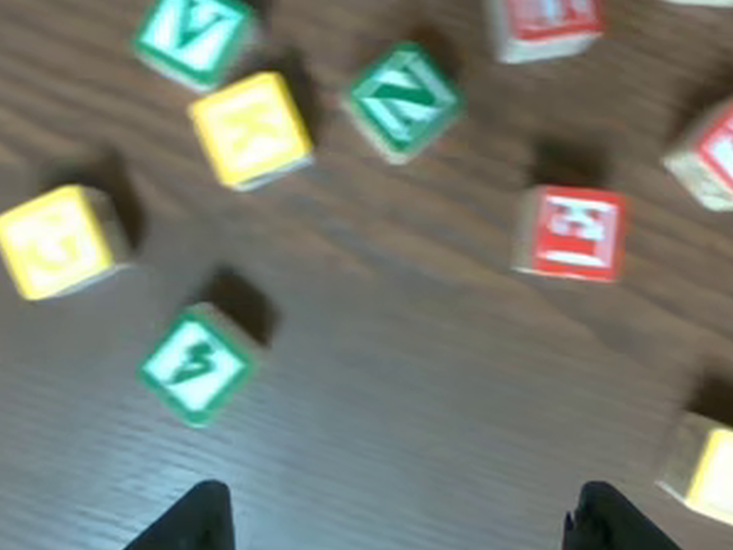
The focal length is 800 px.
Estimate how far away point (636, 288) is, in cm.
30.4
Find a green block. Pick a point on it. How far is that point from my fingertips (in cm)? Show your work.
Where the fingertips would meet: pixel (387, 528), depth ≈ 9.5 cm
Green block: pixel (403, 99), depth ≈ 26.9 cm
Ahead = object depth - fingertip depth = 26.9 - 9.5 = 17.4 cm
Right of the fingertips ≈ 0.4 cm
Down from the fingertips ≈ -8.3 cm
Distance = √(ahead² + right² + down²) = √(17.4² + 0.4² + (-8.3)²) = 19.3 cm
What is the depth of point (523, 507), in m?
0.30
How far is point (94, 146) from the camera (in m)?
0.29
